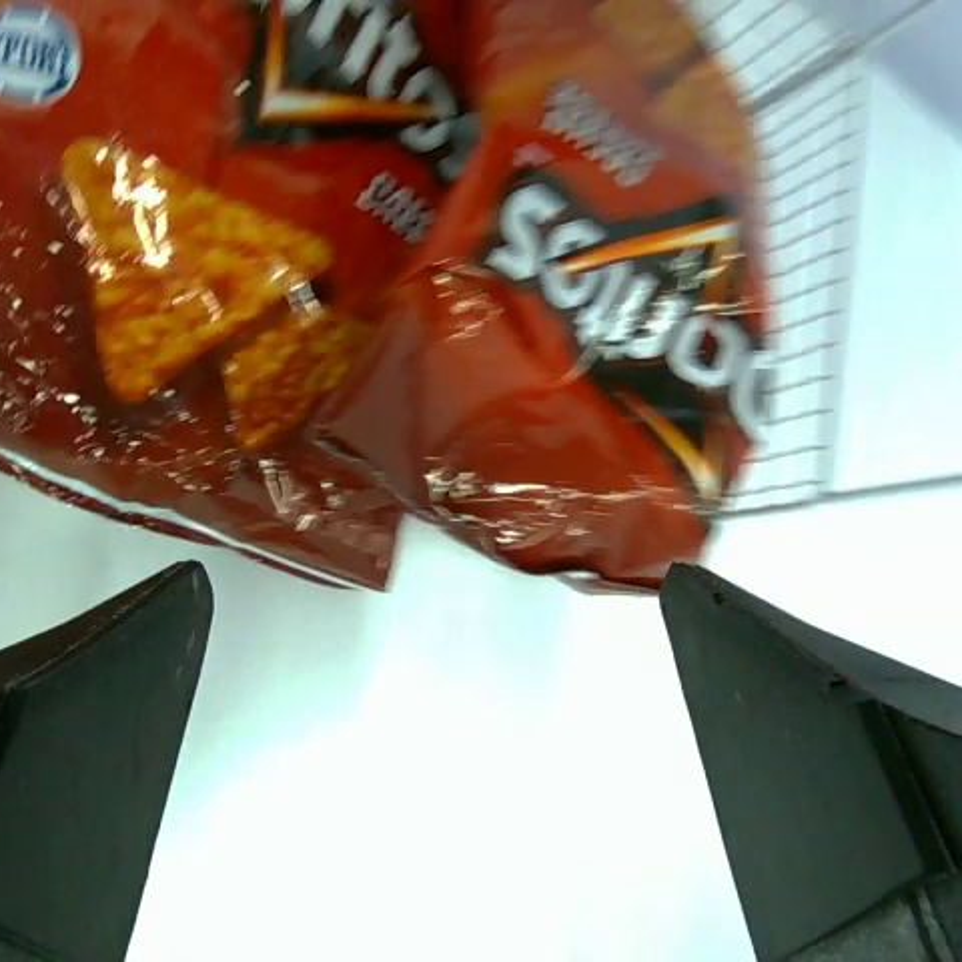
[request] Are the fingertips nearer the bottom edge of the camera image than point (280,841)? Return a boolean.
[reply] False
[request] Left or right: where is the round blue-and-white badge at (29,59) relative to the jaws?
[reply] Left!
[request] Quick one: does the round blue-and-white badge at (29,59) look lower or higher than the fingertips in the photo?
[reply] Higher
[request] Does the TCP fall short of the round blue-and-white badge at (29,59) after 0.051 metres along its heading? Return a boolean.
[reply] True
